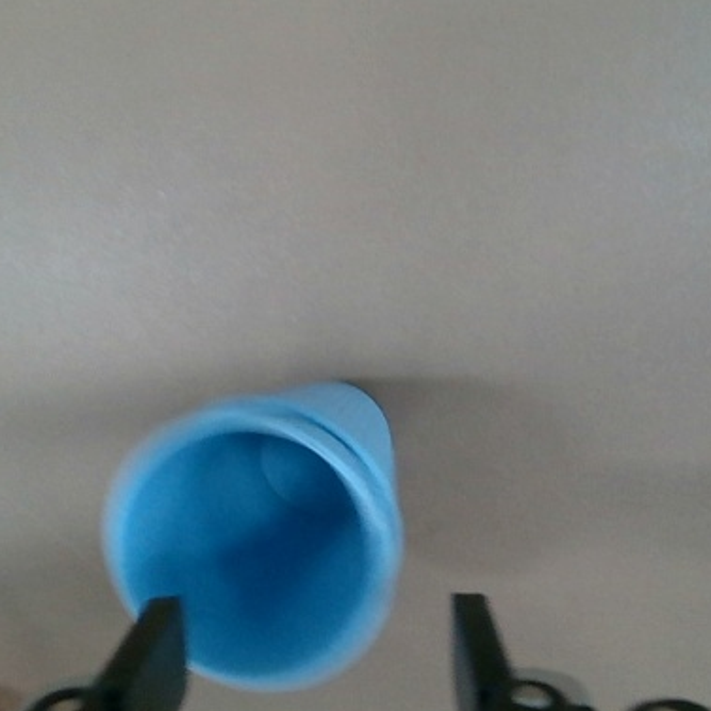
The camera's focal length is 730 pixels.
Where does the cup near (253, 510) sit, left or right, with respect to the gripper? Left.
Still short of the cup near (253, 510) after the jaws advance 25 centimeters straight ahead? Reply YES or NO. NO.
